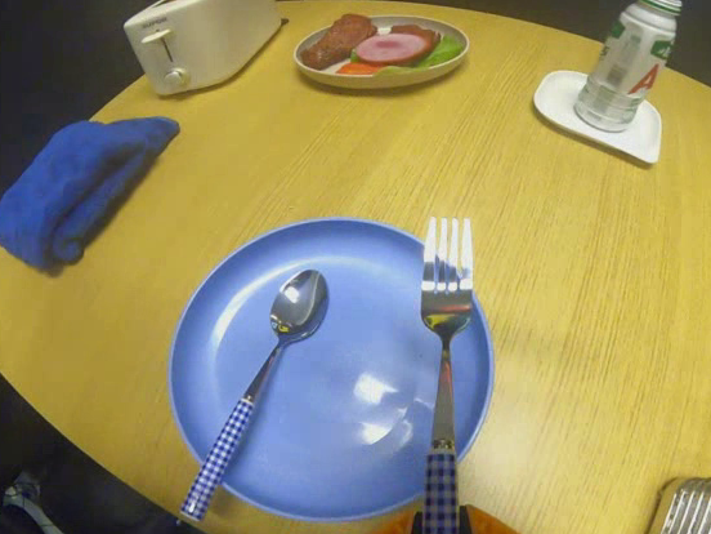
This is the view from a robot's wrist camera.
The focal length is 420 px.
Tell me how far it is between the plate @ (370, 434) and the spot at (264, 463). It's about 7.1 cm.
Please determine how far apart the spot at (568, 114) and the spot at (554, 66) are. Somewhere around 12.2 cm.
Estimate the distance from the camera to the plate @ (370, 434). 23.9 cm, roughly.
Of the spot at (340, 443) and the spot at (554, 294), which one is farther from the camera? The spot at (554, 294), by depth.
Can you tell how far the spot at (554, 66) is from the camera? 42.7 cm.
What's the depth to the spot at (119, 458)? Roughly 25.6 cm.
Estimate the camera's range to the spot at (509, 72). Roughly 42.3 cm.
